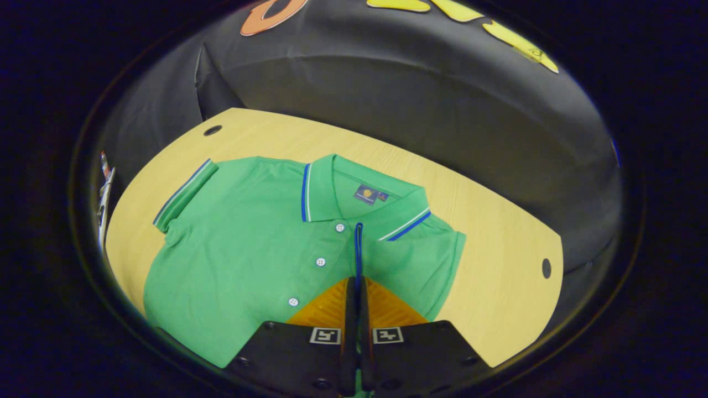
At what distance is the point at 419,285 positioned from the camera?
15.6 cm

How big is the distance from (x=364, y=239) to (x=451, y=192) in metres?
0.180

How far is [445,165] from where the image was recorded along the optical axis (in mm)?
315

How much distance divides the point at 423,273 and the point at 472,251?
0.087 m

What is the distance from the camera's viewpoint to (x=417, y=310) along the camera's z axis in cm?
13.6

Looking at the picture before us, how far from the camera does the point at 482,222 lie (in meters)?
0.228

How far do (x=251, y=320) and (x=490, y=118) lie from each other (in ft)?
1.406

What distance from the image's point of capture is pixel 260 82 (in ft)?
0.971

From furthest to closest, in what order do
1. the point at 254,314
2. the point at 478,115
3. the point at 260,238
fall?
the point at 478,115
the point at 260,238
the point at 254,314

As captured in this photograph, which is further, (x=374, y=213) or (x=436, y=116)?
(x=436, y=116)

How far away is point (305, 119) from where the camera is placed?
0.359m

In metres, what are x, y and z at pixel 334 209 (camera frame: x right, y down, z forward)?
(-0.023, 0.006, 0.202)

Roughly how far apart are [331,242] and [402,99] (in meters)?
0.278

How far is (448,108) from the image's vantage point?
0.221m

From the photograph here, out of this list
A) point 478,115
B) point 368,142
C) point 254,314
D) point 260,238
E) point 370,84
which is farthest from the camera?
point 368,142

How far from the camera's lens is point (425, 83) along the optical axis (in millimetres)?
203

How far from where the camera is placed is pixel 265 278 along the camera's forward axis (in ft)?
0.447

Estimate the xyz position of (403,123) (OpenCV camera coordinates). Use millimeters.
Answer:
(89, -168, 286)

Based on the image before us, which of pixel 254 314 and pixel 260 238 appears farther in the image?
pixel 260 238

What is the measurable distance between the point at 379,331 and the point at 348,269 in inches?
3.93

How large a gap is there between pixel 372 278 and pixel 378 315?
73mm

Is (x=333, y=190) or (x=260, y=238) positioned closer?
(x=260, y=238)

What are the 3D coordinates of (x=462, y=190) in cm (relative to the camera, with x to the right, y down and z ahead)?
(18.8, -2.7, 27.0)
